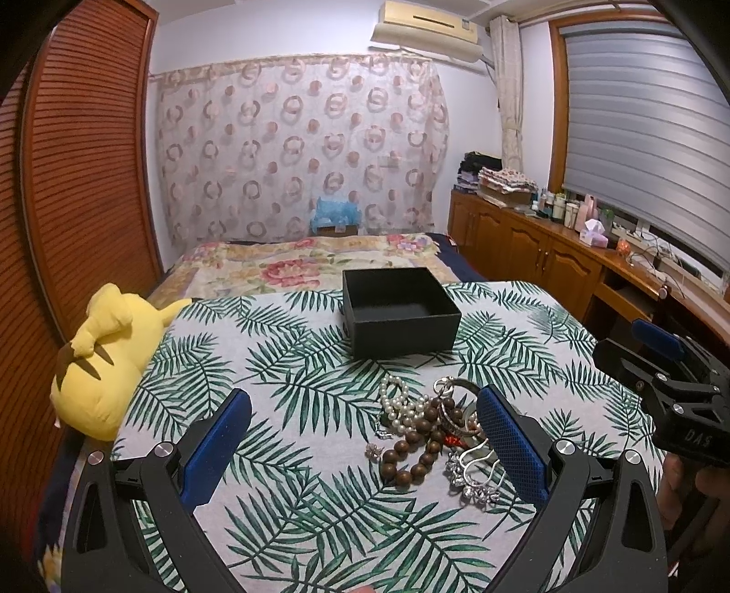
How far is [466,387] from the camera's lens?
0.283 meters

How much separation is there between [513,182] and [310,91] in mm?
1574

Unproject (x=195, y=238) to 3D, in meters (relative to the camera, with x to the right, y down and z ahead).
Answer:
(-1.382, -0.587, 1.942)

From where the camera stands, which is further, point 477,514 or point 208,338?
point 208,338

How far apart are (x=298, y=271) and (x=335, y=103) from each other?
4.726 feet

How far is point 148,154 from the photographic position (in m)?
1.464

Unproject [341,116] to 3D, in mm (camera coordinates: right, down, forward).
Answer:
(-176, -1451, 1731)

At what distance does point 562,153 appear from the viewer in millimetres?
1375

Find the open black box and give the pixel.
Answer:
[398,314]

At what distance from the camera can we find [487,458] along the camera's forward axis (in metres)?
0.218

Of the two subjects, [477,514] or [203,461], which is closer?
[203,461]

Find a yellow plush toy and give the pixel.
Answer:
(105, 355)

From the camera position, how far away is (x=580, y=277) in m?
1.075

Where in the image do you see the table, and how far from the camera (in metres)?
[291,438], 0.237 metres

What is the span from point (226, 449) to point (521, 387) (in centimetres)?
31.9

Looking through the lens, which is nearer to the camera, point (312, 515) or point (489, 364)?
point (312, 515)

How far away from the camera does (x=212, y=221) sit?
1.911m

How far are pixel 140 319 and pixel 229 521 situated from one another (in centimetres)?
59.0

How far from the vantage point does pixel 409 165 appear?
1993 millimetres

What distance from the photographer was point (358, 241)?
1.505 m
